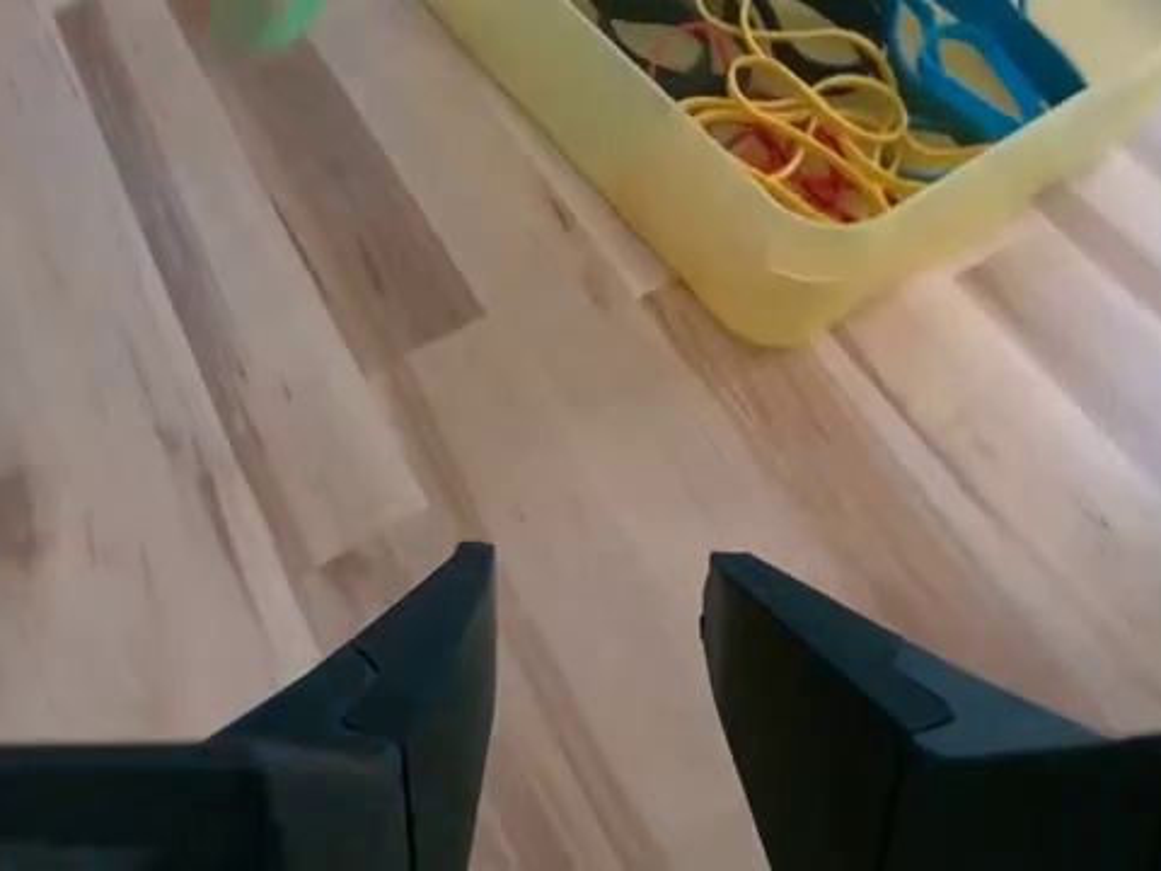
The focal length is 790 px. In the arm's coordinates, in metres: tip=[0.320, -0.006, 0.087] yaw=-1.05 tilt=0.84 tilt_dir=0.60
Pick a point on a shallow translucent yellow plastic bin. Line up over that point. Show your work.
Shallow translucent yellow plastic bin: at (780, 269)
Spot straight below the gripper: (615, 697)
Gap right in the picture ≈ 0.045 m
Gap up in the picture ≈ 0.094 m
Picture right, in the arm's axes = (cos(yaw), sin(yaw)) = (cos(-1.05), sin(-1.05)) = (0.498, -0.867)
Picture up, in the arm's axes = (-sin(yaw), cos(yaw)) = (0.867, 0.498)
Move = gap right × picture right + gap up × picture up = 0.045 × (0.498, -0.867) + 0.094 × (0.867, 0.498) = (0.104, 0.008) m
Target = tip + move = (0.320, -0.006) + (0.104, 0.008) = (0.424, 0.002) m
Length of the move = √(0.104² + 0.008²) = 0.104 m
Lined up to begin with (within 0.02 m)? 0.104 ≥ 0.02, so no
